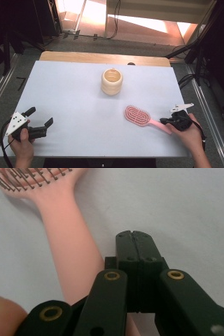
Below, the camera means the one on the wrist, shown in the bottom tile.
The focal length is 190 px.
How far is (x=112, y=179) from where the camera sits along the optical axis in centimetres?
12.8

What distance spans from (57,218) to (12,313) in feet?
0.175

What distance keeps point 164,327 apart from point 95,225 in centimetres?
7.5

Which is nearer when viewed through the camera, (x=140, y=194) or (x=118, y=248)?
(x=118, y=248)

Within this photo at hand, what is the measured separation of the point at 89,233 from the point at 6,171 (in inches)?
2.76

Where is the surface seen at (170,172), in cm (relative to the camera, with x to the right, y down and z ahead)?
(3.9, -5.4, 12.4)

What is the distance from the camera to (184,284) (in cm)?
6.8

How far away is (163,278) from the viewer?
0.072m

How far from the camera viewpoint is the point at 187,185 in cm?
12.0

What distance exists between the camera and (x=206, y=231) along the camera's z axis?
11.1cm

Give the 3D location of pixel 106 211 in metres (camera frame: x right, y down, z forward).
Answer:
(-0.003, -0.027, 0.123)

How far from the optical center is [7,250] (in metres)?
0.126

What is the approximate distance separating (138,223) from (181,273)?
0.053 metres

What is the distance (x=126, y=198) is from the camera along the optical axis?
0.124 meters

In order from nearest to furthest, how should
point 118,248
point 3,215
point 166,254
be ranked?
point 118,248 < point 166,254 < point 3,215

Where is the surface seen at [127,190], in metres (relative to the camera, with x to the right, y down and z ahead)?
(0.010, -0.041, 0.125)

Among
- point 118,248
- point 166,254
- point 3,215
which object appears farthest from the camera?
point 3,215

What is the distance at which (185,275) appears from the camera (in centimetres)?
7.4

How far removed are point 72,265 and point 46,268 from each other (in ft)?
0.120

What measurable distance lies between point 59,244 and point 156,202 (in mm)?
68

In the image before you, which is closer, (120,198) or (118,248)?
(118,248)

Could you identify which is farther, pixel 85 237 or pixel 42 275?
pixel 42 275

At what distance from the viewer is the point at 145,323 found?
9.2cm
